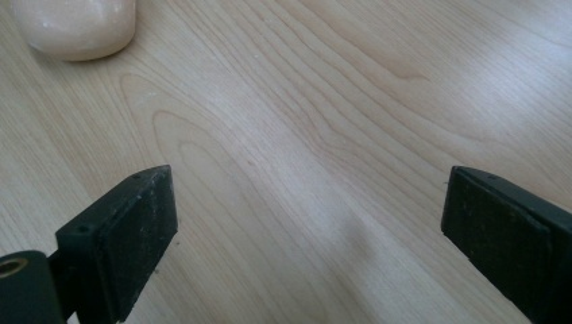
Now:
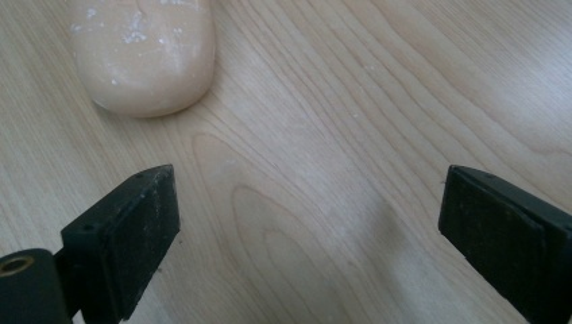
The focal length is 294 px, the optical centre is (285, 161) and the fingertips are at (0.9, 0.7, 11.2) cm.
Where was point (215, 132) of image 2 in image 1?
[139, 73]
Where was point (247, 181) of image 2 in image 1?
[166, 107]
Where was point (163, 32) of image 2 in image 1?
out of view
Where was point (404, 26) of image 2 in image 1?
out of view
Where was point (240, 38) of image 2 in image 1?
[162, 2]
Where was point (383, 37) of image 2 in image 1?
out of view
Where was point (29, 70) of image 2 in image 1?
out of view
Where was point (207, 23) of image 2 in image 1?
out of view
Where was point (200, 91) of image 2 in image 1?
[122, 36]
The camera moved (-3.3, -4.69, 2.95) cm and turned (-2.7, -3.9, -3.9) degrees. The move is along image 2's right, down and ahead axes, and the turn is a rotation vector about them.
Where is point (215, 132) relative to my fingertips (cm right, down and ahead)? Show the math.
Same point in image 1: (139, 73)
Lens distortion: small
Corrected for the turn = (139, 73) rotated by (2.7, 3.9, 3.9) degrees = (168, 52)
Shift in y = 52 - 132 = -80 px
Pixels from centre = 52 - 161 = -109 px
Depth = (focal length * move down - pixels from centre * move ahead) / shift = (294 * (-4.69) - (-109) * 2.95) / (-80) = (-1378.86 - (-321.55)) / (-80) = -1057.31 / (-80) = 13.2 cm
Right of the camera = (x - centre x) * depth / focal length = (215 - 285) * 13.2 / 294 = -3.1 cm
Down from the camera = (y - centre y) * depth / focal length = (132 - 161) * 13.2 / 294 = -1.3 cm
From the fingertips = (right, down, depth) - fingertips = (-3.1, -1.3, 13.2) - (0.9, 0.7, 11.2) = (-4.0, -2.0, 2.0) cm
Between the fingers? no
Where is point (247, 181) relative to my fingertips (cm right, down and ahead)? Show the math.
Same point in image 1: (166, 107)
Lens distortion: small
Corrected for the turn = (166, 107) rotated by (2.7, 3.9, 3.9) degrees = (192, 87)
Shift in y = 87 - 181 = -94 px
Pixels from centre = 87 - 161 = -74 px
Depth = (focal length * move down - pixels from centre * move ahead) / shift = (294 * (-4.69) - (-74) * 2.95) / (-94) = (-1378.86 - (-218.3)) / (-94) = -1160.56 / (-94) = 12.3 cm
Right of the camera = (x - centre x) * depth / focal length = (247 - 285) * 12.3 / 294 = -1.6 cm
Down from the camera = (y - centre y) * depth / focal length = (181 - 161) * 12.3 / 294 = 0.8 cm
From the fingertips = (right, down, depth) - fingertips = (-1.6, 0.8, 12.3) - (0.9, 0.7, 11.2) = (-2.5, 0.1, 1.1) cm
Between the fingers? maybe
